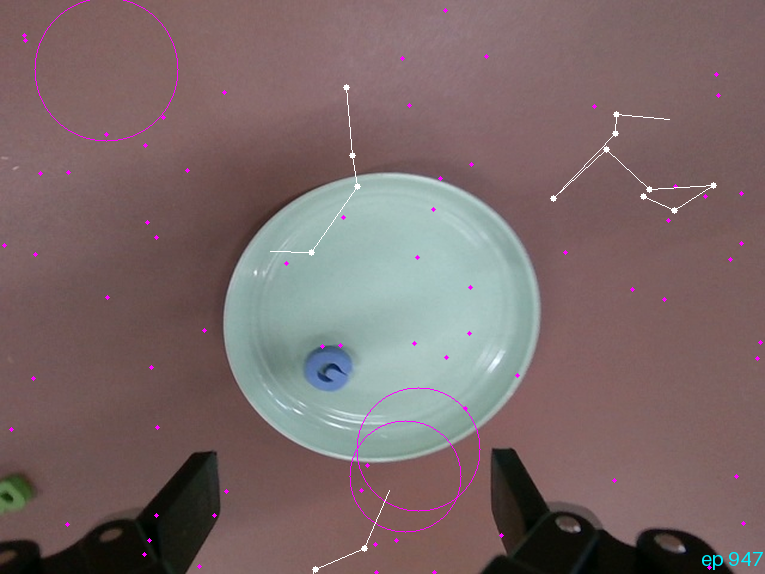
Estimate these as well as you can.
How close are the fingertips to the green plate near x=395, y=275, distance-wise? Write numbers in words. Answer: Fifteen centimetres
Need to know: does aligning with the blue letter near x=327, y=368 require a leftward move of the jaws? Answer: Yes
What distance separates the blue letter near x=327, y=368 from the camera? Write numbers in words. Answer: Thirty-one centimetres
